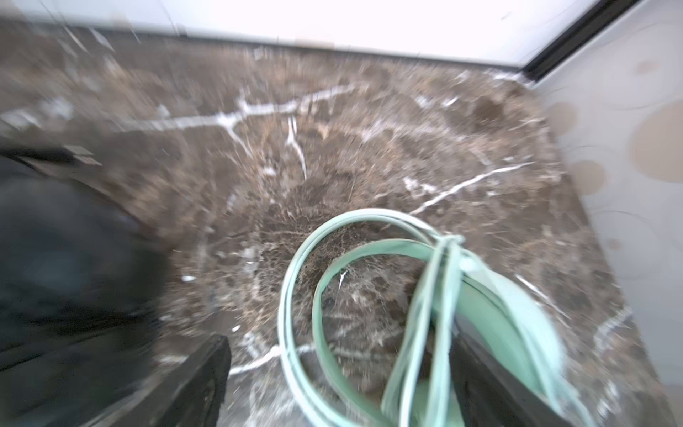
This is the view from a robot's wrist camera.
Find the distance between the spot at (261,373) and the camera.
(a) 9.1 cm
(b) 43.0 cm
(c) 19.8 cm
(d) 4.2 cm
c
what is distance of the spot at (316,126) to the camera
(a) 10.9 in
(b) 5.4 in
a
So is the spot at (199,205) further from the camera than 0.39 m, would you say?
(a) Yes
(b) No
b
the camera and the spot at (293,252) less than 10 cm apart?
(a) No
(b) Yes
a
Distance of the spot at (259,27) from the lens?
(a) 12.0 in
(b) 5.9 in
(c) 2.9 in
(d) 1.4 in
a
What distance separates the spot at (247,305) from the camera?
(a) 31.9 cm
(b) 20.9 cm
b
